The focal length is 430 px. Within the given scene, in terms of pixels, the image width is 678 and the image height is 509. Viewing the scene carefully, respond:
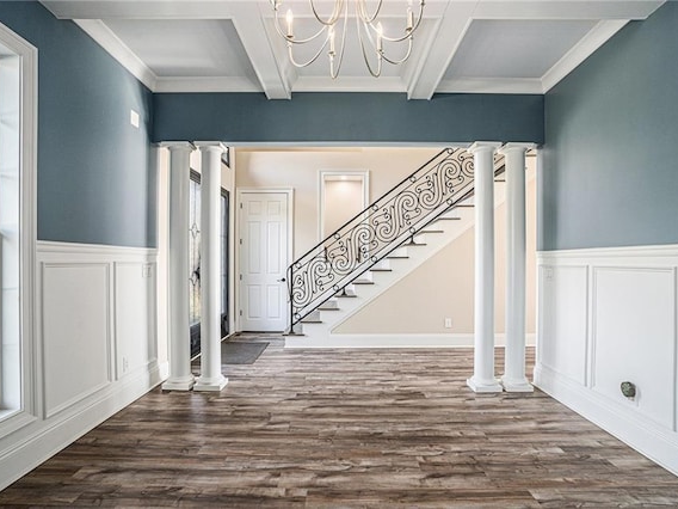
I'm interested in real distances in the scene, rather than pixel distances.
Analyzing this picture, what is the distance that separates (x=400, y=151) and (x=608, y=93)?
450 cm

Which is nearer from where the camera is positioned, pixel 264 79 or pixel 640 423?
pixel 640 423

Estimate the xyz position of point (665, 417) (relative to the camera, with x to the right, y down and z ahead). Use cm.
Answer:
(197, 98, 256)

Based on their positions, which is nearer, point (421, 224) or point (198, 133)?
point (198, 133)

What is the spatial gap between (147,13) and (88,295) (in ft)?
6.41

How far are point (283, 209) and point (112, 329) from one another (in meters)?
4.23

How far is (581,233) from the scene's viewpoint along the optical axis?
3.46m

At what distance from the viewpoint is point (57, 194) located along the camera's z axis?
2837 mm

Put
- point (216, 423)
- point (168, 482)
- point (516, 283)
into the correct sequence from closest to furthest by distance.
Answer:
point (168, 482), point (216, 423), point (516, 283)

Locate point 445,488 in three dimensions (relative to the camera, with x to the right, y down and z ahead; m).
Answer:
(0.59, 1.28, 2.35)

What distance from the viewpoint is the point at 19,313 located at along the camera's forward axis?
2.50 m

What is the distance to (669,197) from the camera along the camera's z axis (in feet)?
8.27

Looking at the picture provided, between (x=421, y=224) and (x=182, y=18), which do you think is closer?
(x=182, y=18)

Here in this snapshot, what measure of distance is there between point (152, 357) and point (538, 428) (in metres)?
3.44

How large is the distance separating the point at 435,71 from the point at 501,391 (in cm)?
290

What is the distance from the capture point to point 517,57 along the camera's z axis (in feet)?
11.6

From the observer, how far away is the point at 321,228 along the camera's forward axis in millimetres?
7386

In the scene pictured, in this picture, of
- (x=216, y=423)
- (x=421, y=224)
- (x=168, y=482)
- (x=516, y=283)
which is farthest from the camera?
(x=421, y=224)

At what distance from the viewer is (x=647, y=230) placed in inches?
107

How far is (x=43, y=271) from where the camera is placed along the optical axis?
8.84 ft

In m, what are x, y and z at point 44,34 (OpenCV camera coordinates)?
(-1.82, -1.36, 2.73)

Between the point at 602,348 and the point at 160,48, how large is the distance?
4124mm

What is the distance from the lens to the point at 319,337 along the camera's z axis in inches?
236
